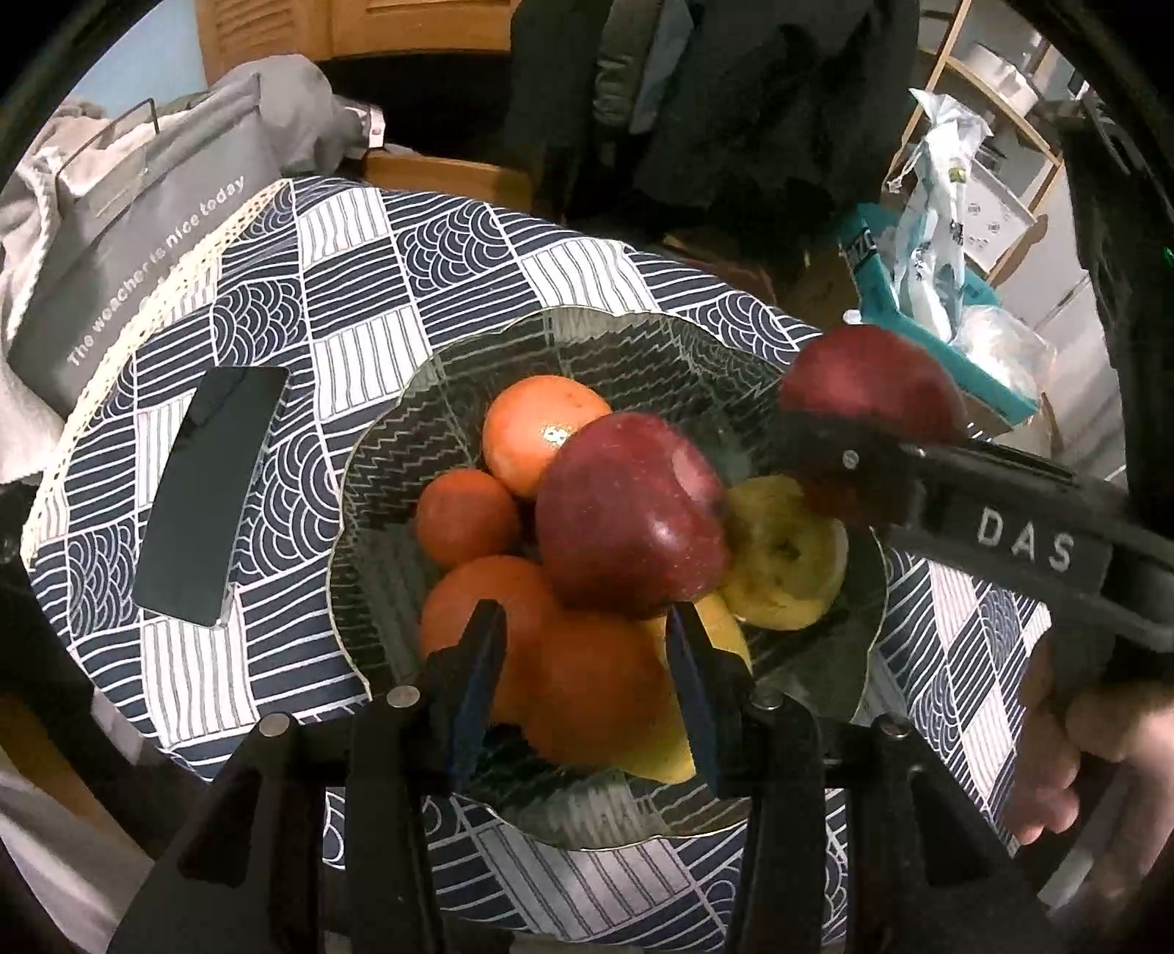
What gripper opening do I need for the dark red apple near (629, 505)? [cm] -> 6.1cm
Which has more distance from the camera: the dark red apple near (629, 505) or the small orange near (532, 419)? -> The small orange
